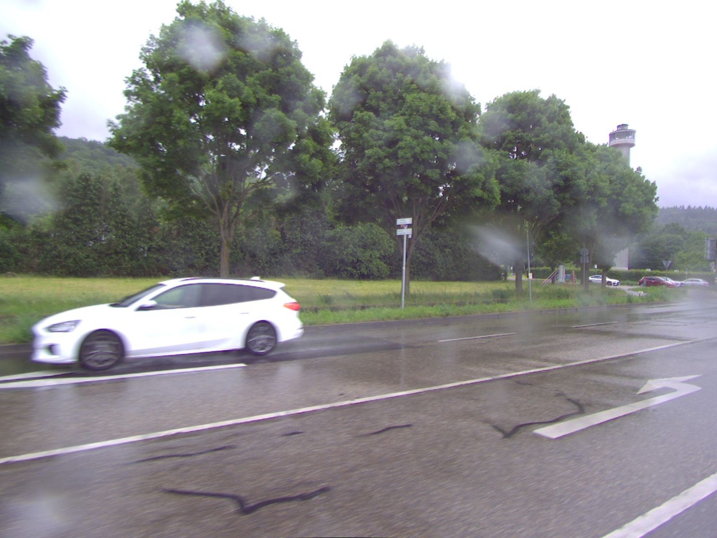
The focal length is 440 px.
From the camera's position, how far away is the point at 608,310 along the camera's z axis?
2342cm

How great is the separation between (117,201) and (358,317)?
36984 millimetres

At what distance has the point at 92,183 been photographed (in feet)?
135

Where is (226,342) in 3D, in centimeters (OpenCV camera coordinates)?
(-242, 130, 805)

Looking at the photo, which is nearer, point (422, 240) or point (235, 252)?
point (235, 252)

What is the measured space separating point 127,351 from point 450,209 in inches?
730

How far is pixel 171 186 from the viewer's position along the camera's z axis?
1552cm

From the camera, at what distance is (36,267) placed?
121 ft

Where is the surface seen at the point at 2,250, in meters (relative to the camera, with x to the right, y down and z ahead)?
(-29.73, -1.45, 36.06)

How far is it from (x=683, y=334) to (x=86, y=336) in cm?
1460

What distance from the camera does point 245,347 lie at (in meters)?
8.25

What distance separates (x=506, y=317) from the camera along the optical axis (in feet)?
59.0

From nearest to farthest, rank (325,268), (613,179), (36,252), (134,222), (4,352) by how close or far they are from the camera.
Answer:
(4,352)
(613,179)
(36,252)
(134,222)
(325,268)

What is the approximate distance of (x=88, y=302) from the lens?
46.1 ft

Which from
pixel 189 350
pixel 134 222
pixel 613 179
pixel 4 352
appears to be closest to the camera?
pixel 189 350

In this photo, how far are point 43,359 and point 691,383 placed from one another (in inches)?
462

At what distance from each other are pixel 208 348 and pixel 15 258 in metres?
39.5

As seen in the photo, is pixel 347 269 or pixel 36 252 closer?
pixel 36 252

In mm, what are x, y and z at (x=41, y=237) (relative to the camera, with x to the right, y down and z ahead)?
(-28000, -2691, 38268)

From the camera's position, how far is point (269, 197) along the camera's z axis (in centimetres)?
1807

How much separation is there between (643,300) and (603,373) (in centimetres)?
2285

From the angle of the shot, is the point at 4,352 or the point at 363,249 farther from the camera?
the point at 363,249

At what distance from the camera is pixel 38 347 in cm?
893
